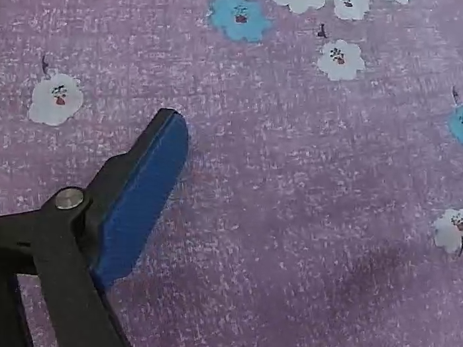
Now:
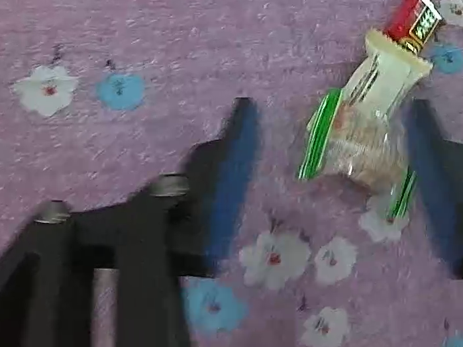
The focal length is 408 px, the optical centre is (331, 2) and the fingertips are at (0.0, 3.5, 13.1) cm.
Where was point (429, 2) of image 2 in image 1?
out of view
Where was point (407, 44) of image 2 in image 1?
out of view
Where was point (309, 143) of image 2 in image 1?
out of view
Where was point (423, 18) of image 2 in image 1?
out of view
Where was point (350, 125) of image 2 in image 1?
out of view
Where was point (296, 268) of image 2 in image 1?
[317, 0]
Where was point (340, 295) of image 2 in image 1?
[354, 32]
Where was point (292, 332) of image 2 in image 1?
[310, 54]
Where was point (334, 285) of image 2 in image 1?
[350, 22]
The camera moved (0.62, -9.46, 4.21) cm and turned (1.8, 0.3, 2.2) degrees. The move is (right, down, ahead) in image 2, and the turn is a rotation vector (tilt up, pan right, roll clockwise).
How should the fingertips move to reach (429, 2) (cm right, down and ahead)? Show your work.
Match in image 1: out of view, so can't triangulate
Estimated depth ≈ 22.9 cm
Right of the camera = (x − centre x) × depth ÷ focal length = (429 − 331) × 22.9 ÷ 408 = 5.5 cm
Down from the camera = (y − centre y) × depth ÷ focal length = (2 − 2) × 22.9 ÷ 408 = 0.0 cm
From the fingertips = (right, down, depth) − fingertips = (5.5, 0.0, 22.9) − (0.0, 3.5, 13.1) = (5.5, -3.5, 9.8) cm
Between the fingers? no
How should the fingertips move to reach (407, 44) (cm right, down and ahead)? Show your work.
Match in image 1: out of view, so can't triangulate
Estimated depth ≈ 19.6 cm
Right of the camera = (x − centre x) × depth ÷ focal length = (407 − 331) × 19.6 ÷ 408 = 3.7 cm
Down from the camera = (y − centre y) × depth ÷ focal length = (44 − 2) × 19.6 ÷ 408 = 2.0 cm
From the fingertips = (right, down, depth) − fingertips = (3.7, 2.0, 19.6) − (0.0, 3.5, 13.1) = (3.7, -1.5, 6.5) cm
Between the fingers? no
